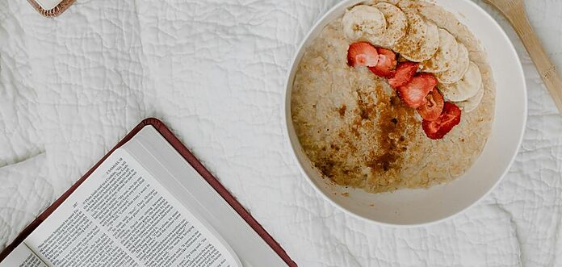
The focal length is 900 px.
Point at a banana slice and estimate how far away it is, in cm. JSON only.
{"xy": [418, 39], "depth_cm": 60.3}
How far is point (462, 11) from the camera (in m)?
0.599
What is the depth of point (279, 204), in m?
0.649
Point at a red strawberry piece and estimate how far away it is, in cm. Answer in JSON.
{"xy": [417, 89], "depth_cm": 60.7}
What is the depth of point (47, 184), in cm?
65.7
